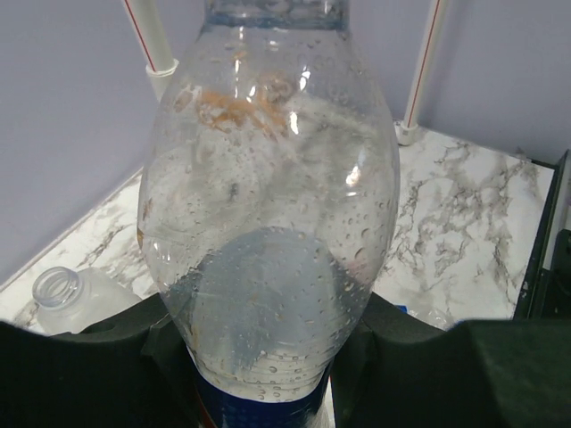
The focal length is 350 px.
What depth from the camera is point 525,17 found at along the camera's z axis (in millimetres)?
568

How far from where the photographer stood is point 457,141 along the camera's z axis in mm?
726

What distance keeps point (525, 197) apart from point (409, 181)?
0.668 feet

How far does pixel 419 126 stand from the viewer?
0.763m

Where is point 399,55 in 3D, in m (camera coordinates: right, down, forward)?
(0.231, -0.339, 0.724)

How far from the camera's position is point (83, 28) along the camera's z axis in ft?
1.771

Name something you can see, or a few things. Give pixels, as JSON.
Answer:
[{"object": "blue-label bottle", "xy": [268, 205]}, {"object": "wide clear bottle", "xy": [67, 299]}]

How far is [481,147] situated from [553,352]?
0.790 metres

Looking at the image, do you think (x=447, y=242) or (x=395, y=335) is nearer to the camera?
(x=395, y=335)

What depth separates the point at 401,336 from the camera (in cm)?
6.5

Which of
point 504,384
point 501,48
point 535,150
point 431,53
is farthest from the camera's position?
point 535,150

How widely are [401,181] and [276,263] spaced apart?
64.4 centimetres

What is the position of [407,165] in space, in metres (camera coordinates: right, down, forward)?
(0.235, -0.105, 0.691)

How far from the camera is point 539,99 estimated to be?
64.3 cm

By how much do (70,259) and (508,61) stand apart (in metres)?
0.856

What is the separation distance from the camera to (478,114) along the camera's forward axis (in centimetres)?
72.3

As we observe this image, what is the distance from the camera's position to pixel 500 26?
0.595 m

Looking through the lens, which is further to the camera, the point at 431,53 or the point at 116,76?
the point at 116,76
